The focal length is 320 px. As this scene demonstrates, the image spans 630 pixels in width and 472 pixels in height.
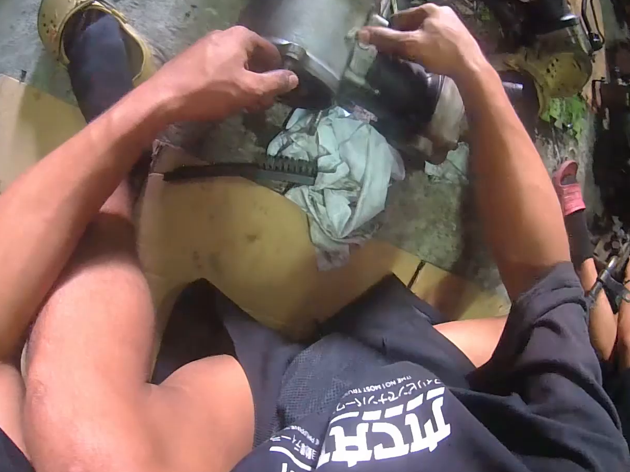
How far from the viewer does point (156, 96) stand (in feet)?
0.600

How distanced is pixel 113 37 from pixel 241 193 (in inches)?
11.61

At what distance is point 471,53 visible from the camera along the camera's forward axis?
0.835ft

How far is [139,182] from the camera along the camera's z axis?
0.413 m

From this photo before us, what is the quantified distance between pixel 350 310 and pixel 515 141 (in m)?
0.377

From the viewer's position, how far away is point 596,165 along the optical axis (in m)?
0.667

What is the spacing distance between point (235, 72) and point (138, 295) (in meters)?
0.183

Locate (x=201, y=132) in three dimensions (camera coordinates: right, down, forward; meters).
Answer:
(-0.166, -0.149, 0.427)

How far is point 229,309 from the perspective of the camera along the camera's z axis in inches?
16.91

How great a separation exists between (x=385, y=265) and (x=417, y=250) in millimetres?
68

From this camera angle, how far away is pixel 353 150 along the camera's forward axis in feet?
1.421

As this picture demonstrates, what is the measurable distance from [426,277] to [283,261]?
0.266 m

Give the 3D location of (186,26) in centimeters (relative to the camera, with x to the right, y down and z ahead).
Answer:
(-20.0, -31.6, 38.2)

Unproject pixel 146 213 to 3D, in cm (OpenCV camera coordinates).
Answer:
(-24.7, -3.1, 42.3)

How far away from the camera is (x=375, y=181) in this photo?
0.455 metres

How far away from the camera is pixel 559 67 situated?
364 mm

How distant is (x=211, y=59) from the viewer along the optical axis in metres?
0.199
